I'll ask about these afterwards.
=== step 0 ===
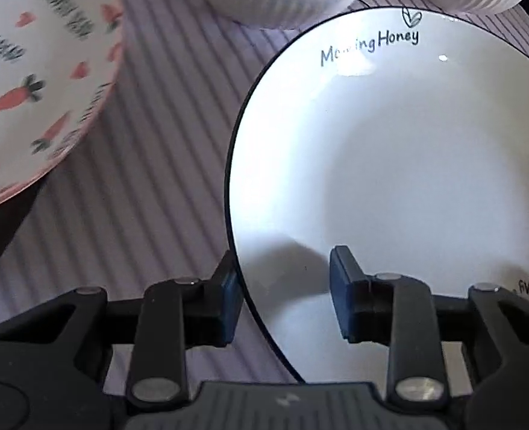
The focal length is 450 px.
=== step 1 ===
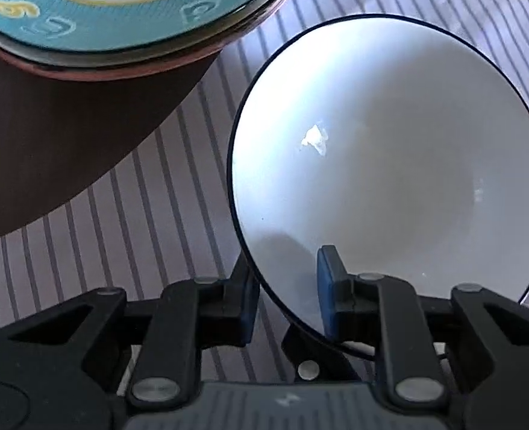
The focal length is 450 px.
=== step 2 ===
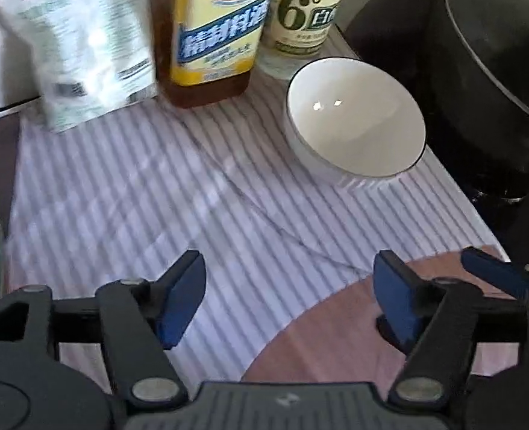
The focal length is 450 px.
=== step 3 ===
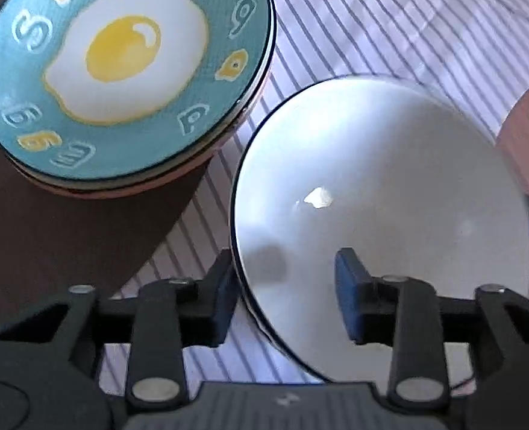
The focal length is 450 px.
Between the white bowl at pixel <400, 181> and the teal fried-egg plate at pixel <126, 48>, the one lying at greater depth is the teal fried-egg plate.
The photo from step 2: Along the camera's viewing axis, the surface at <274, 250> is 0.344 m out.
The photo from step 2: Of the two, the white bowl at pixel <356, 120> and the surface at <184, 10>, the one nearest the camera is the surface at <184, 10>.
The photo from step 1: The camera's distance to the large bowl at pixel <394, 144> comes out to 0.177 m.
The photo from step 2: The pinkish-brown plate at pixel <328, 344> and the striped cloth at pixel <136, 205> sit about 0.176 m from each other.
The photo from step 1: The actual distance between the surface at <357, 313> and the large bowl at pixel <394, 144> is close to 0.097 m.
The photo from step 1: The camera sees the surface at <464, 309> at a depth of 0.086 m.
